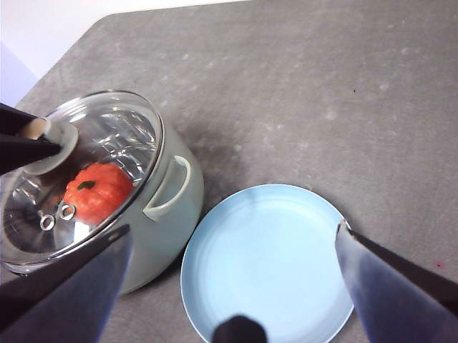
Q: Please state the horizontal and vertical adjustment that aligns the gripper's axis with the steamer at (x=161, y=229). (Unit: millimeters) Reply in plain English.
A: Move 78 millimeters left and 112 millimeters down.
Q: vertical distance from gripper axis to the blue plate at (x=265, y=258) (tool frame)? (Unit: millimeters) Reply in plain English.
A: Should be 162 millimeters down.
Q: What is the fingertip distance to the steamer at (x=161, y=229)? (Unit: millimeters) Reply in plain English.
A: Approximately 231 millimeters.
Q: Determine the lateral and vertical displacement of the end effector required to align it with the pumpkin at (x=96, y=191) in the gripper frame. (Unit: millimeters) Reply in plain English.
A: The gripper should go 160 millimeters left and 87 millimeters down.
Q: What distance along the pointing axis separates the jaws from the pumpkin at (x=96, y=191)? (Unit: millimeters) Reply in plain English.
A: Close to 228 millimeters.
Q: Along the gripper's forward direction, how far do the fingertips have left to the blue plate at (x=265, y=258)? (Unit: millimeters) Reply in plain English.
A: The blue plate at (x=265, y=258): 201 millimeters.
